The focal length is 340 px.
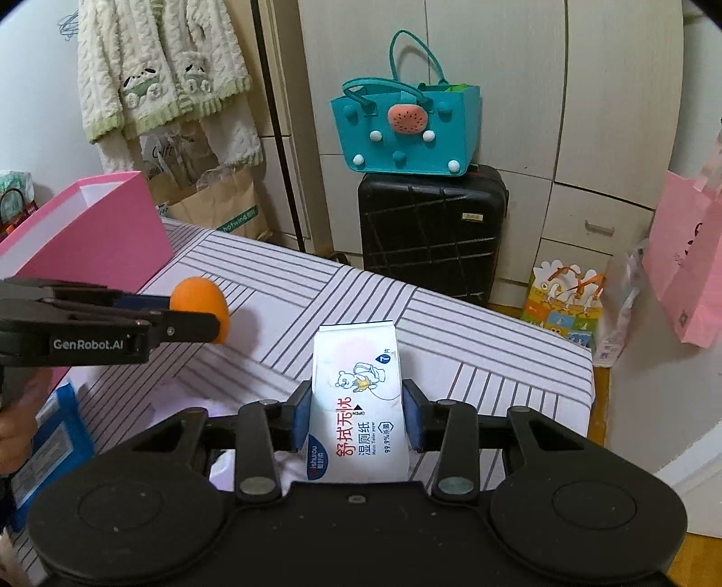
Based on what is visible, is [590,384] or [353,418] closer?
[353,418]

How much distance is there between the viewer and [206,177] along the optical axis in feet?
3.407

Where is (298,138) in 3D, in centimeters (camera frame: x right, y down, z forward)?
(-20.5, -61.4, 106.5)

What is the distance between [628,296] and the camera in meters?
0.681

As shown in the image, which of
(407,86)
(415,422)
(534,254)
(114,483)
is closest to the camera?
(114,483)

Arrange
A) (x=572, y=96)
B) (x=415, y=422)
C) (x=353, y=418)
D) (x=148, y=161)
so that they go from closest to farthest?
(x=415, y=422), (x=353, y=418), (x=572, y=96), (x=148, y=161)

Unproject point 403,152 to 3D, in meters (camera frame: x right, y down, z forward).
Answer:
(0.101, -0.347, 0.672)

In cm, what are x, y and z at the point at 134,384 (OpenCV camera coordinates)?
(-17.2, 5.6, 21.4)

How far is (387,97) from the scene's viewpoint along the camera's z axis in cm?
58.8

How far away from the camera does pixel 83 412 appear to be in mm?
194

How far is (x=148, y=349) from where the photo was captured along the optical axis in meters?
0.130

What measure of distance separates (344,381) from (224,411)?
0.098 metres

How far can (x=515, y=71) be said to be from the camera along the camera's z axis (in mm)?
575

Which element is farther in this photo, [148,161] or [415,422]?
[148,161]

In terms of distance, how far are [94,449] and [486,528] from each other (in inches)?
9.96

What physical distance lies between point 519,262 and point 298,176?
0.820 metres

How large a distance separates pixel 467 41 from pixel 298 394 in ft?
2.773

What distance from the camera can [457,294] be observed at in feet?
2.749

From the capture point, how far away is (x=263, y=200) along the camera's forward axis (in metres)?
1.287

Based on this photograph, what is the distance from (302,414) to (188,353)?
0.500 ft

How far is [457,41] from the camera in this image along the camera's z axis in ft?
1.891

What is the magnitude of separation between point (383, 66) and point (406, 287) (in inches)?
28.90

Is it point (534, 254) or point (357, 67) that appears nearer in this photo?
point (357, 67)
